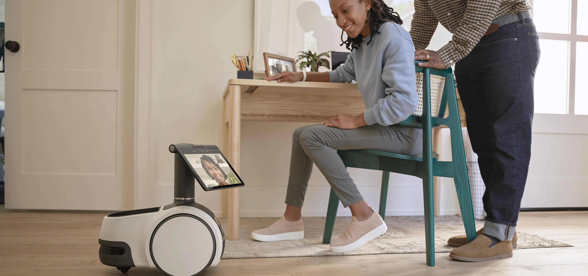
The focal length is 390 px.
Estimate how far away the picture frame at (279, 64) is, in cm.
194.7
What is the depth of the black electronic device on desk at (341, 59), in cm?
202.0
